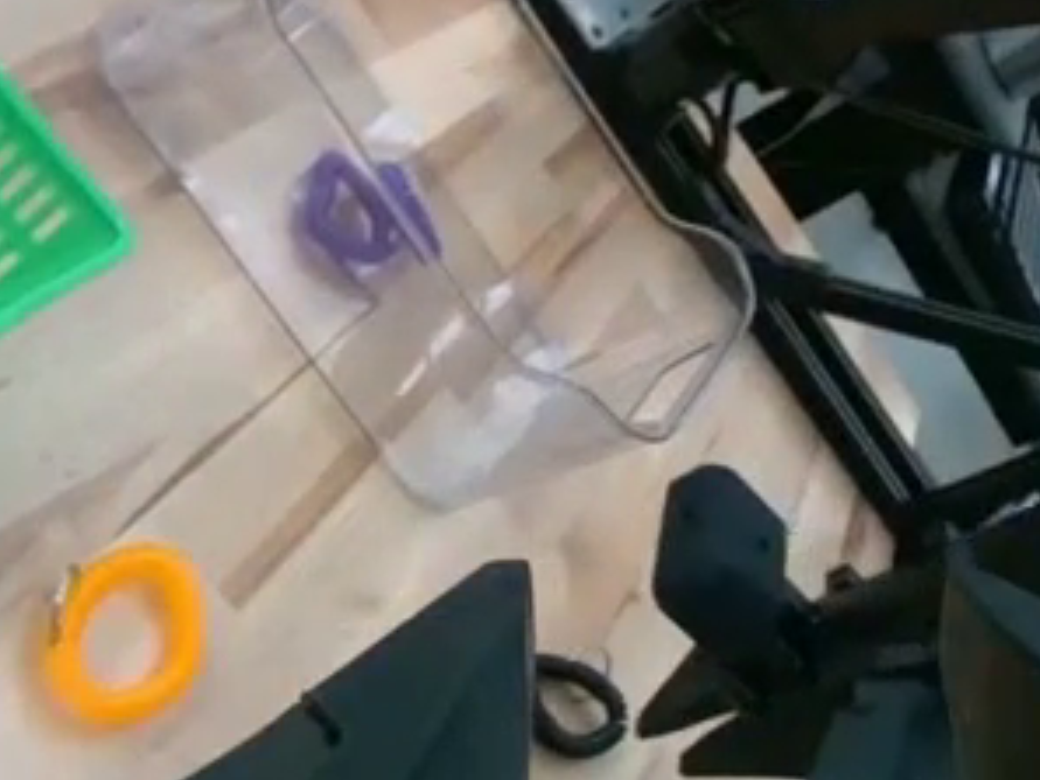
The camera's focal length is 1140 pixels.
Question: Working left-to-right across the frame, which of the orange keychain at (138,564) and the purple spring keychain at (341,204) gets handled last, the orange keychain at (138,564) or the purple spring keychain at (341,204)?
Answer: the purple spring keychain

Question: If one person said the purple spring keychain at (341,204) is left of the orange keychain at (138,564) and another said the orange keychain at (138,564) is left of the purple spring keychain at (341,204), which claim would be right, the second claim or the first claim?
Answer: the second claim

